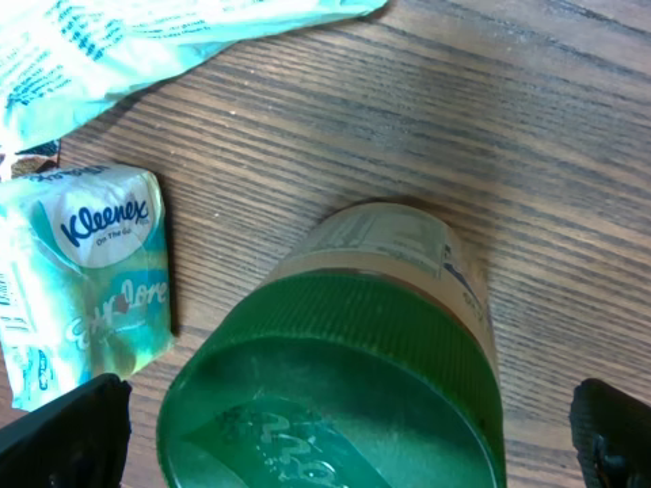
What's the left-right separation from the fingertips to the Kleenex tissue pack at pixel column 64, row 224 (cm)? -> left: 8.4
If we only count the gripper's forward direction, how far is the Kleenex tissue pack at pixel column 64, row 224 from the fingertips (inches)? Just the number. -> 1.6
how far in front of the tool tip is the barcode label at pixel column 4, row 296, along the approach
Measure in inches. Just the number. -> 1.3
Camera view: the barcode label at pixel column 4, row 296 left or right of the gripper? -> left
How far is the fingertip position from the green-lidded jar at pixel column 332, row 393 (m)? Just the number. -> 0.029
